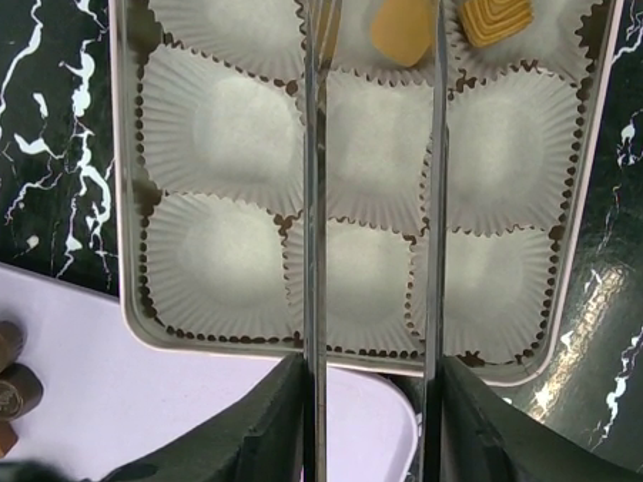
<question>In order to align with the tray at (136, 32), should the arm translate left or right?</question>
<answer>left</answer>
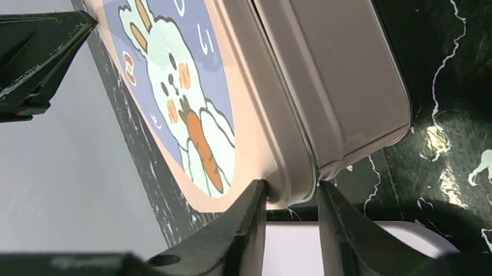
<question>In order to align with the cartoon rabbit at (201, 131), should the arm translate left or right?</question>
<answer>left</answer>
